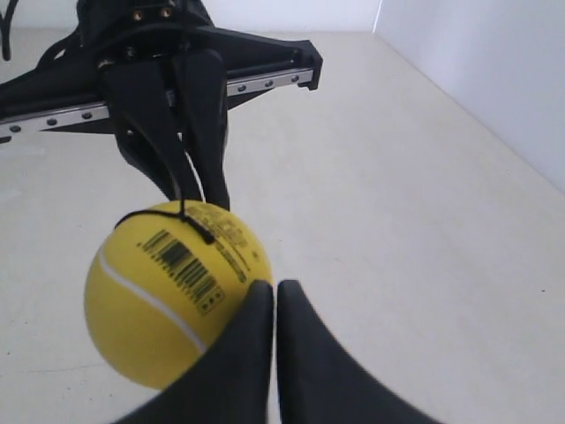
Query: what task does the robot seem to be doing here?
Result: gripping or handling an object
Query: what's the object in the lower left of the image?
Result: a yellow tennis ball
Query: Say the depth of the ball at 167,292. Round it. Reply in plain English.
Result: Its depth is about 11 cm.
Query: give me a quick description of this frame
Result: A black gripper is at a yellow ball with a pale curved line and dark markings, above a plain light-coloured surface.
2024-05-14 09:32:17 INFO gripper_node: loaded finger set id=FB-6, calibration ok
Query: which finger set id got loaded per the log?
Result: FB-6
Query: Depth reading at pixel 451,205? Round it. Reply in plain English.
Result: Maybe 48 cm.
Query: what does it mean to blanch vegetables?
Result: boil briefly, then cool in ice water
